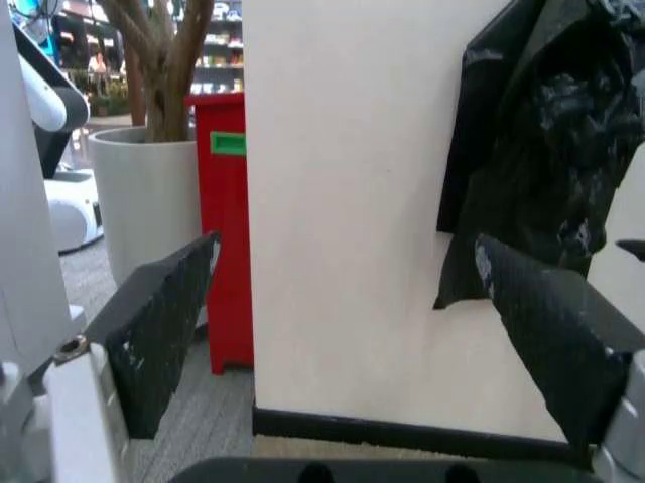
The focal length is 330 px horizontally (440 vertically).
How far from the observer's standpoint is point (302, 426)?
775mm

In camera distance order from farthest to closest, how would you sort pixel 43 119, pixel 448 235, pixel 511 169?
pixel 43 119 > pixel 448 235 > pixel 511 169

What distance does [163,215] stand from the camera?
0.874 metres

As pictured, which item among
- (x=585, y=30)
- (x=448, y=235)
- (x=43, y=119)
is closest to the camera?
(x=585, y=30)

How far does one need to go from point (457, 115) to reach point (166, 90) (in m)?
0.798

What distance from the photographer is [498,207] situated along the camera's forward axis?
1.826ft

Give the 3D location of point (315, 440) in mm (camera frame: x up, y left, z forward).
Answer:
(-354, 8, 777)

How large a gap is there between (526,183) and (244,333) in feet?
2.319

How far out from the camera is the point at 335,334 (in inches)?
28.12

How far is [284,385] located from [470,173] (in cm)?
52.1

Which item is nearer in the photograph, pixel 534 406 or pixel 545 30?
pixel 545 30

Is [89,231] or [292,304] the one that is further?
[89,231]

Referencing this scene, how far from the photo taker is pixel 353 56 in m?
0.577

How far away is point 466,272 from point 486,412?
1.011ft

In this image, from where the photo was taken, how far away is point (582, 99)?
0.457 metres

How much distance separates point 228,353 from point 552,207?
798 millimetres

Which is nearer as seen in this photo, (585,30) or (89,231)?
(585,30)

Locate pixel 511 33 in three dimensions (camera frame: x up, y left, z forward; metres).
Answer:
(0.250, -0.306, 0.513)

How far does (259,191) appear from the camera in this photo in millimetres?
657

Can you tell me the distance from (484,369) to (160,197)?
0.846m

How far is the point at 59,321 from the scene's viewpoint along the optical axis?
2.969 feet

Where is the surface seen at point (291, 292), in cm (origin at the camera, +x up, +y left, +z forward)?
(-7.9, 5.9, 70.1)

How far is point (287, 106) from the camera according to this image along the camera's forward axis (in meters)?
0.610
